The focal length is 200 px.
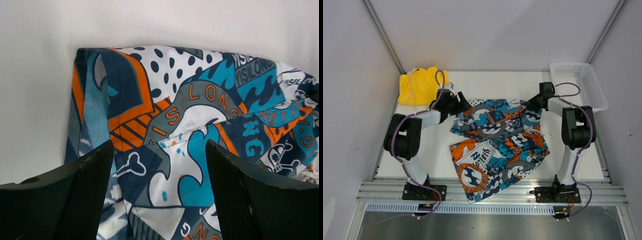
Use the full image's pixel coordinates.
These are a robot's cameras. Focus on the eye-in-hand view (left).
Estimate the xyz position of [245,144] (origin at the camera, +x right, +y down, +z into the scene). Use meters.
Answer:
(0.118, 0.032, 0.276)

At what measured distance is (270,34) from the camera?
0.327 m

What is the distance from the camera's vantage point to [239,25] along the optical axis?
282 mm

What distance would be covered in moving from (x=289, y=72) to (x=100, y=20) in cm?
30.0

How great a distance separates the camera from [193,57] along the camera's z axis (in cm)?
21.8

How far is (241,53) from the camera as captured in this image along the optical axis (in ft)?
0.936

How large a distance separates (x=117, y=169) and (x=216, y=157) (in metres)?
0.107

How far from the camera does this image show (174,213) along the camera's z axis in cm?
20.5

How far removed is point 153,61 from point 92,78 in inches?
2.28

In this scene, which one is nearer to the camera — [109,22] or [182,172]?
[109,22]

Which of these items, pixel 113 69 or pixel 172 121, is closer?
pixel 113 69

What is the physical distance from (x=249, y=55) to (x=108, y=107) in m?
0.217

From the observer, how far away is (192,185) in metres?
0.224

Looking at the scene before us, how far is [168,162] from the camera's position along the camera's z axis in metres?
0.218

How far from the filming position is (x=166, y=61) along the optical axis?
195mm

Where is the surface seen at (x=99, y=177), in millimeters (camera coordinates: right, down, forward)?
(-37, 33, 116)

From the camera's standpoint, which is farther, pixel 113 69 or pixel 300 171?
pixel 300 171
